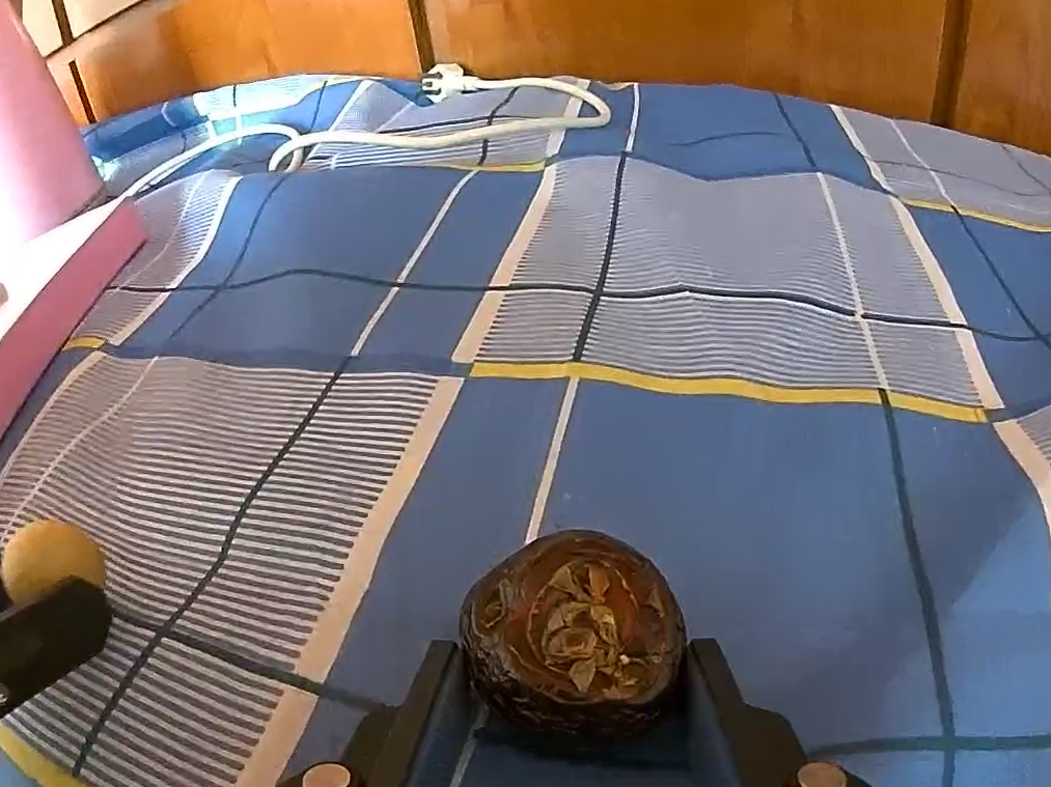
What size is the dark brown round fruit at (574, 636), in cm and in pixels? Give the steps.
True span ≈ 4.0 cm
Opposite edges: (461, 636), (685, 636)
Apparent span = 685 − 461 = 224 px
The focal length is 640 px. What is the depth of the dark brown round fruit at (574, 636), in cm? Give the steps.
Depth = focal length × true span / apparent span = 640 × 4.0 / 224 = 11.4 cm
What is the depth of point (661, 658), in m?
0.10
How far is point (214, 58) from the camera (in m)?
0.39
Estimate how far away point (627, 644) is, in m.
0.10
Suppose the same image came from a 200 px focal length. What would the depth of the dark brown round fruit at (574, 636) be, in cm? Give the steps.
Depth = focal length × true span / apparent span = 200 × 4.0 / 224 = 3.6 cm
